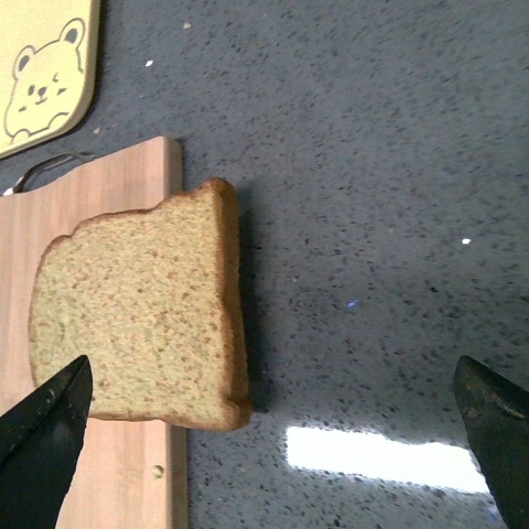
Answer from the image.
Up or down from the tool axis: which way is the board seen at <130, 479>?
Down.
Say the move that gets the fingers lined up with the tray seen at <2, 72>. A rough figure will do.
219 mm to the left, then 26 mm up.
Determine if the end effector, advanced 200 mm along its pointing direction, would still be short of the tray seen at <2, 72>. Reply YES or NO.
YES.
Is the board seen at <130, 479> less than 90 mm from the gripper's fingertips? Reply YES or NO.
NO.
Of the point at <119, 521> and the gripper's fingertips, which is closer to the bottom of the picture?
The point at <119, 521>.
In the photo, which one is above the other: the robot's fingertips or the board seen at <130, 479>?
The robot's fingertips.
